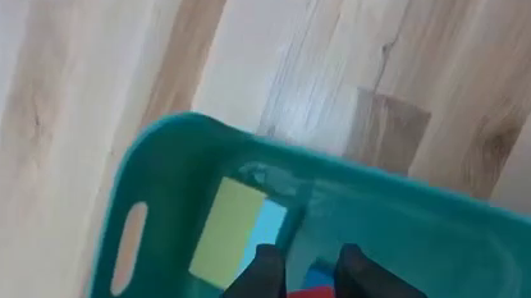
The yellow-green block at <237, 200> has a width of 0.026 m.
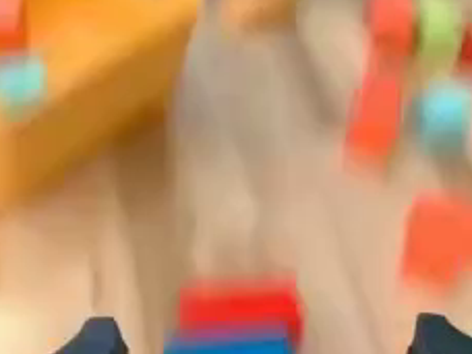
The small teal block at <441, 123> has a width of 0.040 m.
